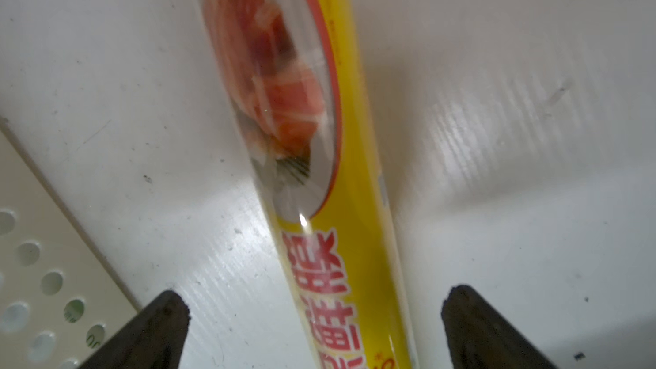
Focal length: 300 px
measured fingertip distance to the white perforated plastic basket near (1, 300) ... 10.8 centimeters.
